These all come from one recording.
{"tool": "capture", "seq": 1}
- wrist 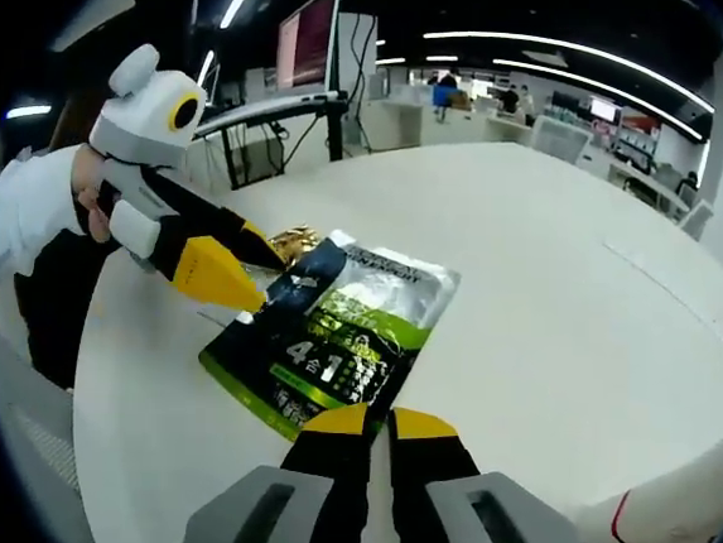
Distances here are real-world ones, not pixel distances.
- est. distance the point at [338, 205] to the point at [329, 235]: 70 millimetres
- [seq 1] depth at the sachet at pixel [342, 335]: 156 millimetres
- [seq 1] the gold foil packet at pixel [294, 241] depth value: 245 millimetres
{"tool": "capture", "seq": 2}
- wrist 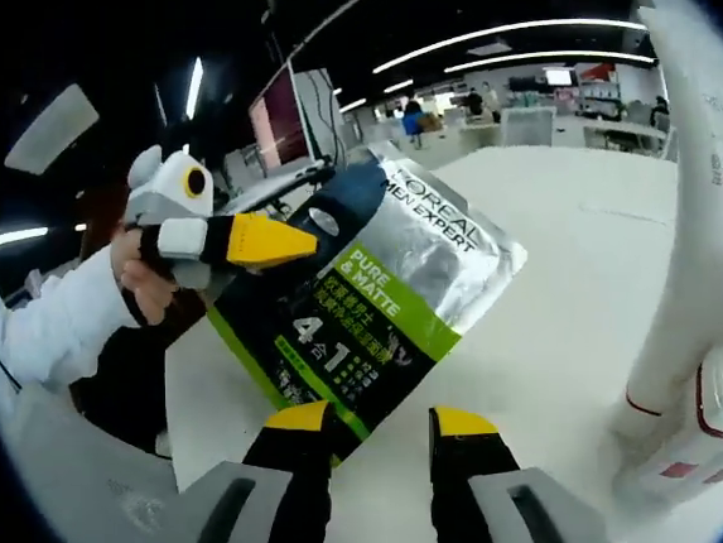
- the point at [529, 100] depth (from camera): 3307 millimetres
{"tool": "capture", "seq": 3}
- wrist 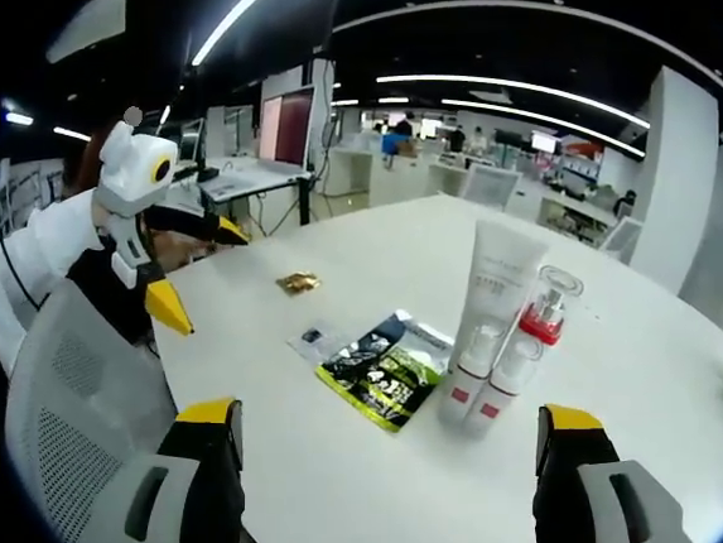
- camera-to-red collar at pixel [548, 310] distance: 165 millimetres
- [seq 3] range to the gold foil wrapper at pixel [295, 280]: 456 millimetres
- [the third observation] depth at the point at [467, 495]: 156 millimetres
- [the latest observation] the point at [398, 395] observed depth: 257 millimetres
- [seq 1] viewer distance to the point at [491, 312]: 165 millimetres
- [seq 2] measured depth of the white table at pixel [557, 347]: 140 millimetres
